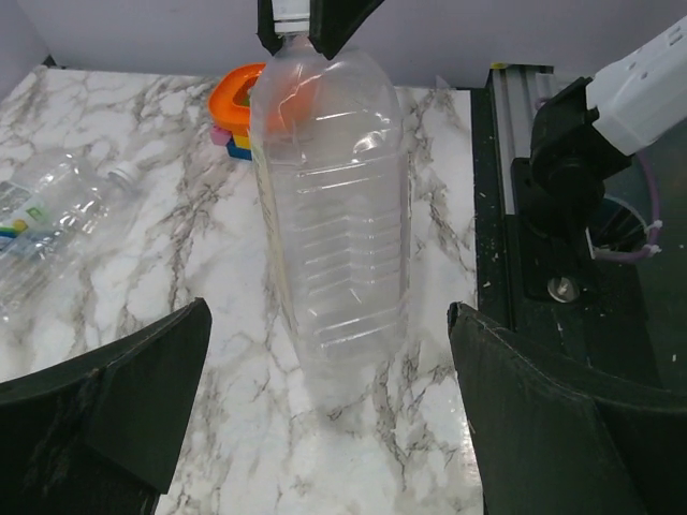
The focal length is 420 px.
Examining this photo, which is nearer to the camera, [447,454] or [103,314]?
[447,454]

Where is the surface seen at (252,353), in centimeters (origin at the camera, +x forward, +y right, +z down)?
(39.5, -8.8, 8.6)

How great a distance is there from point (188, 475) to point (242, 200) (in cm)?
30.0

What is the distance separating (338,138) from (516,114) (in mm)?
463

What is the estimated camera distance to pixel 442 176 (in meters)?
0.518

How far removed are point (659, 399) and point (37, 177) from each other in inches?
21.67

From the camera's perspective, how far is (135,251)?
1.531 feet

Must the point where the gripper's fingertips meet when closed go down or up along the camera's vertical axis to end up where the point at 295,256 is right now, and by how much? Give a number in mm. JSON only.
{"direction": "up", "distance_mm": 22}

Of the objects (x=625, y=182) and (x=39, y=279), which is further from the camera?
(x=625, y=182)

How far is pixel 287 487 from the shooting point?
0.330 metres

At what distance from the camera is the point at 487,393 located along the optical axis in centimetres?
11.0

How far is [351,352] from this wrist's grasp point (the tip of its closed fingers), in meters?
0.150

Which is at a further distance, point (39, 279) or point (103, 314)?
point (39, 279)

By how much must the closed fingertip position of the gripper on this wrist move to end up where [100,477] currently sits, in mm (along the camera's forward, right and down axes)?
(-65, -44, 25)

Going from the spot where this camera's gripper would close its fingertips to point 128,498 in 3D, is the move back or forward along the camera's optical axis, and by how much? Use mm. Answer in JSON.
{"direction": "back", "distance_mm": 54}

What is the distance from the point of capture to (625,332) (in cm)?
39.2

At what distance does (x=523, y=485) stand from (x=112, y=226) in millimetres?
515

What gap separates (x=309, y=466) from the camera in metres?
0.339

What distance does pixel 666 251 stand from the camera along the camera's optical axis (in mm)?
442

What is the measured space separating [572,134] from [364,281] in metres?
0.226

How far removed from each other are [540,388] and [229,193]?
18.93 inches

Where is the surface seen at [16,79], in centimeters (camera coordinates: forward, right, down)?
(66.7, -52.8, -29.3)

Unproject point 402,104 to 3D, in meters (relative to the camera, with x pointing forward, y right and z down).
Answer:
(0.601, 0.080, -0.227)

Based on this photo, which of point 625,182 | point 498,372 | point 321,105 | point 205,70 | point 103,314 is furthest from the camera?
point 205,70

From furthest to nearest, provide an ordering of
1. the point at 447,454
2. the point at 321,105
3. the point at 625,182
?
1. the point at 625,182
2. the point at 447,454
3. the point at 321,105

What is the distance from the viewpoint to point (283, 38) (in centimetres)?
22.2

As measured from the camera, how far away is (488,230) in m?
0.478
